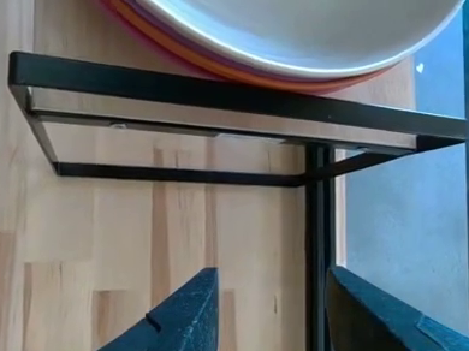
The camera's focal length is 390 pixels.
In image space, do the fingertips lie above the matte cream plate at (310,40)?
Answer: No.
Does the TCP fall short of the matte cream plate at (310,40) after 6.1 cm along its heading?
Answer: Yes
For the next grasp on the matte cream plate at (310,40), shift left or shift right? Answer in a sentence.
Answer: Compared with the jaws, the matte cream plate at (310,40) is off to the right.
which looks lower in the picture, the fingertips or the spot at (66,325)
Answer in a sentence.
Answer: In the picture, the spot at (66,325) appears lower than the fingertips.
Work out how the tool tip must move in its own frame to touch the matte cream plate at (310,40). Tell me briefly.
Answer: Move 2.0 cm right, 6.8 cm up and 8.7 cm forward.
